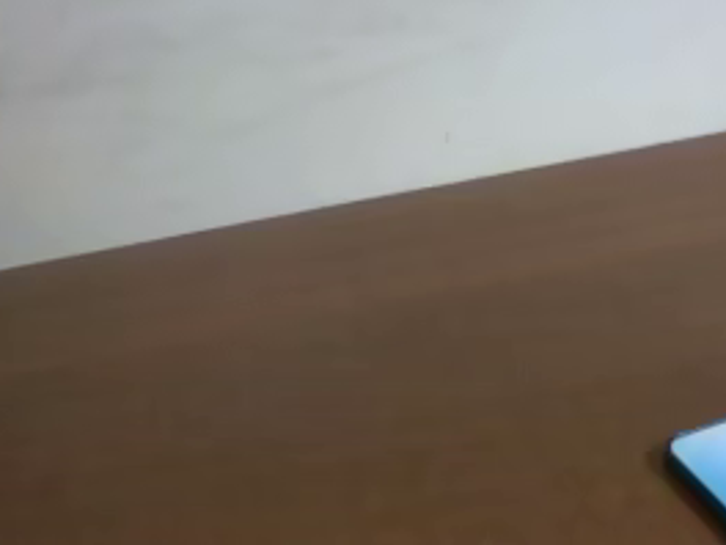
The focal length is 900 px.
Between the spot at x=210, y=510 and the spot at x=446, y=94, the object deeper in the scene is the spot at x=446, y=94.
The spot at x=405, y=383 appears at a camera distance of 432 mm.
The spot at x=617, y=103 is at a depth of 631 mm.
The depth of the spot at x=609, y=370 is 421 mm.
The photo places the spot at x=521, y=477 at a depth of 363 mm.
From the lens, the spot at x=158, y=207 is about 616 mm away.
